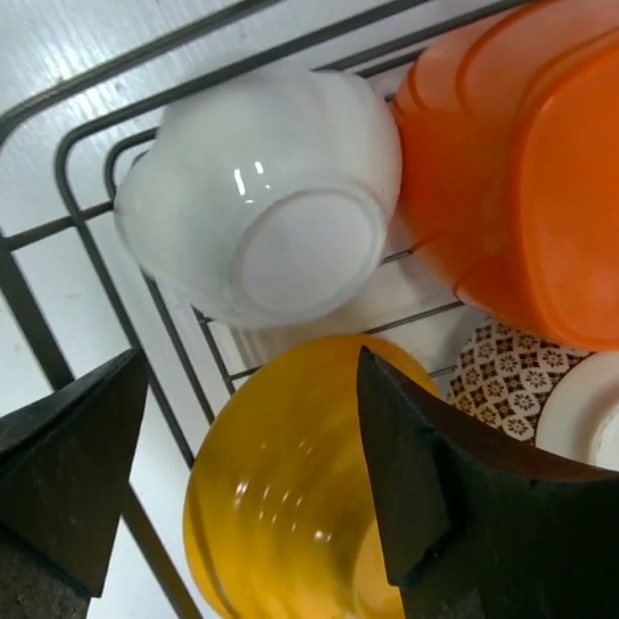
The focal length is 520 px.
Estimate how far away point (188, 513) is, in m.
0.173
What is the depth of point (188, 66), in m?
0.207
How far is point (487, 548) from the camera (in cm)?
6.1
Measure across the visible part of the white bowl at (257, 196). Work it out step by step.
True size ~ 7.9 cm
Opposite edges: (161, 125), (382, 255)
Size in the image = sqrt((382 - 161)**2 + (255 - 125)**2) = 256 px
